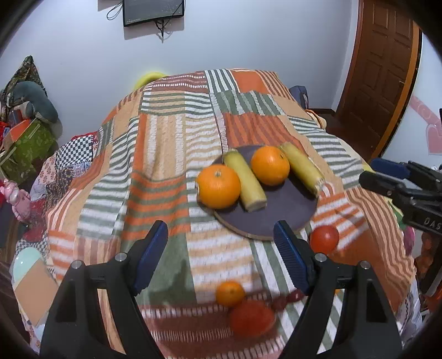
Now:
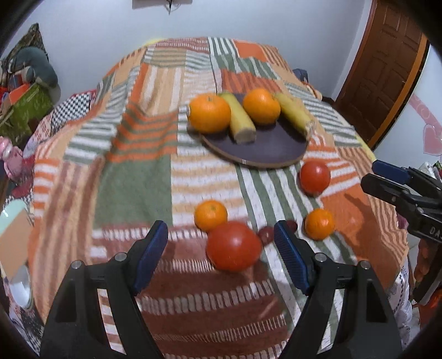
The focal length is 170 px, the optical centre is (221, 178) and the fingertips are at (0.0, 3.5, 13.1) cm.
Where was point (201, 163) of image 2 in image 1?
[216, 239]
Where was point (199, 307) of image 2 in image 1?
out of view
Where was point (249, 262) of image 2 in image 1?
[265, 329]
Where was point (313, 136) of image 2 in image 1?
[322, 188]
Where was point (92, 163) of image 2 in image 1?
[109, 244]
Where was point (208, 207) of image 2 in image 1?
[228, 290]
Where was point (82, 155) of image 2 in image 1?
[95, 230]
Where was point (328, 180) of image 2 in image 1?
[337, 241]
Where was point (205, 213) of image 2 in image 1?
[225, 295]
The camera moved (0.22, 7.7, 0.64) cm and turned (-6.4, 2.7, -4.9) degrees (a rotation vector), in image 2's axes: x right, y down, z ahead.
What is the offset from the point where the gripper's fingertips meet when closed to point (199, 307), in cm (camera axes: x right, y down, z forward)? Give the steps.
Same point in image 1: out of view, so can't triangulate
Depth ≈ 11.3 cm
Right of the camera ≈ -1.9 cm
Down from the camera ≈ 11.0 cm
Offset = (right, down, depth) − fingertips = (-1.9, 11.0, 11.3) − (0.0, 3.5, 13.1) = (-1.9, 7.5, -1.8) cm
Would closing now pinch that exact spot? no
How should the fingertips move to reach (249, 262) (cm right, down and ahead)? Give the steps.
Same point in image 1: (265, 329)
Lens distortion: too large to triangulate
Depth ≈ 12.9 cm
Right of the camera ≈ 2.4 cm
Down from the camera ≈ 7.1 cm
Offset = (right, down, depth) − fingertips = (2.4, 7.1, 12.9) − (0.0, 3.5, 13.1) = (2.4, 3.6, -0.2) cm
Would closing now pinch that exact spot? no
